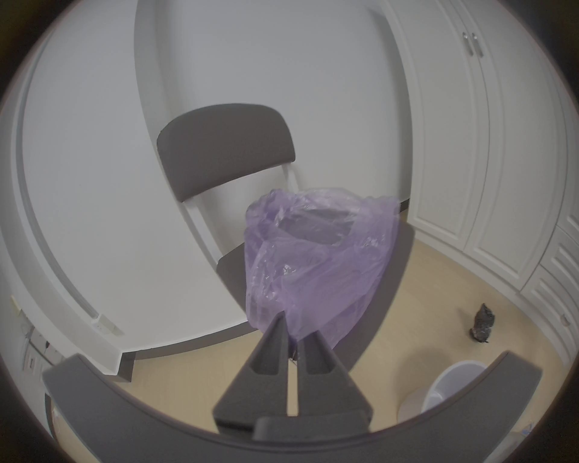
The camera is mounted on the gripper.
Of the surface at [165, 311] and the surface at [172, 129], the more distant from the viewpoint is the surface at [165, 311].
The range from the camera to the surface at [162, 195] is thirty-one centimetres.
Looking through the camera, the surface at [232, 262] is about thirty-five centimetres away.
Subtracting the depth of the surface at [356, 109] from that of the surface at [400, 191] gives thirty-seven centimetres.
